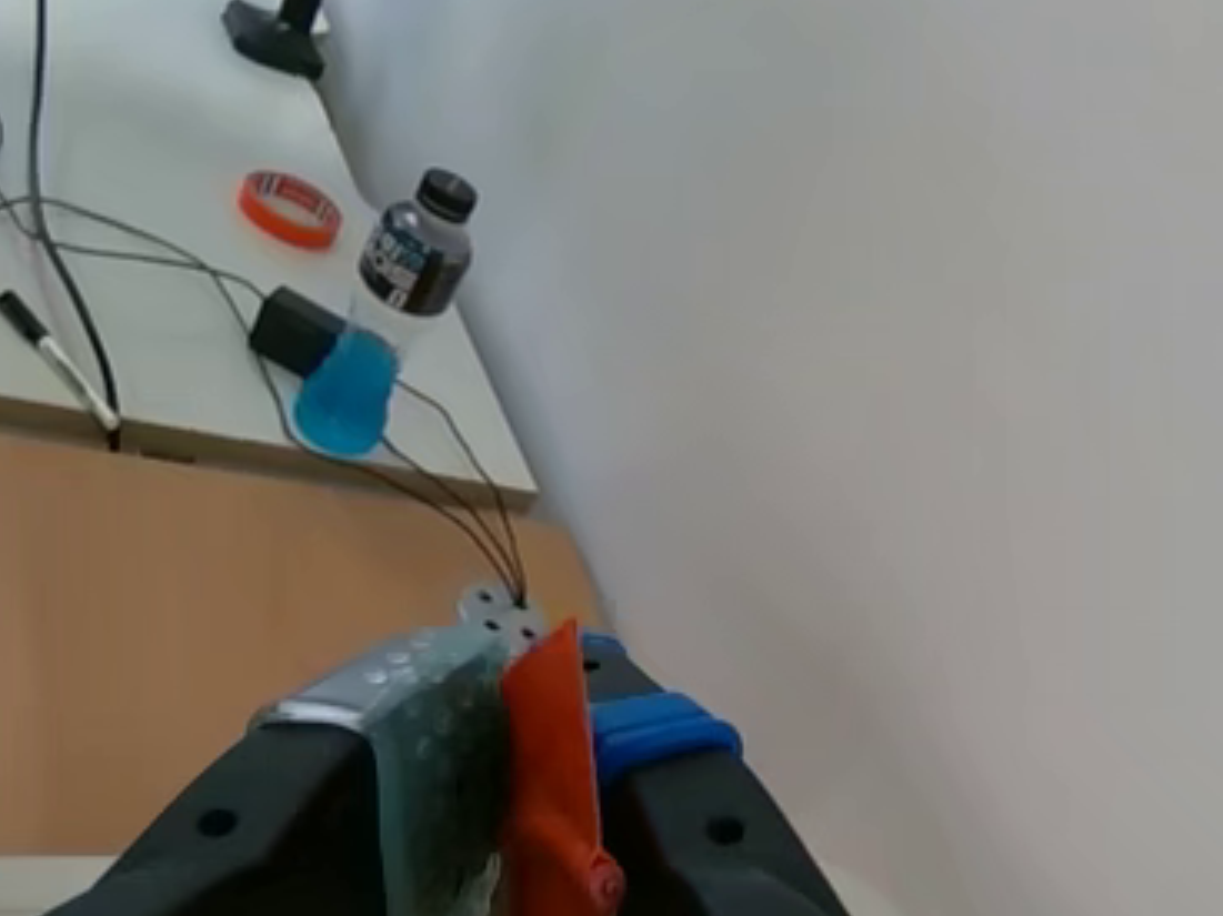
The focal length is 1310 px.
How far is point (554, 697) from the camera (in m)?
0.11
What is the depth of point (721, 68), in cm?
92.2
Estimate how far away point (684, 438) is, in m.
0.94
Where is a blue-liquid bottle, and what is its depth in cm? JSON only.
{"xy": [421, 251], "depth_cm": 86.2}
